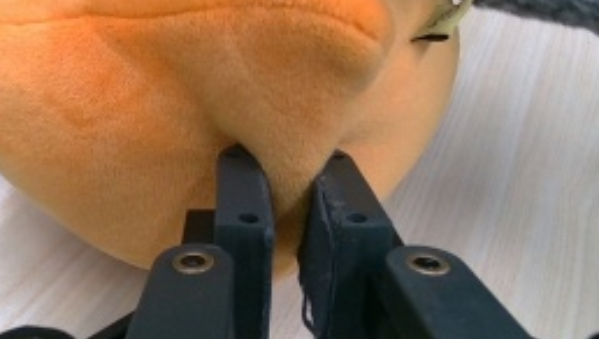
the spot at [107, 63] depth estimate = 0.095 metres
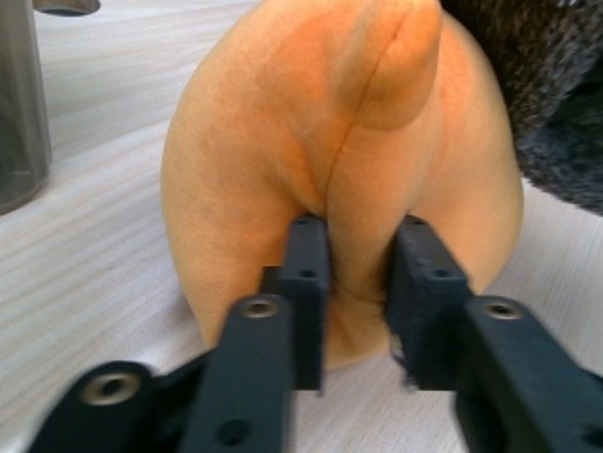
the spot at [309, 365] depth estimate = 0.079 metres
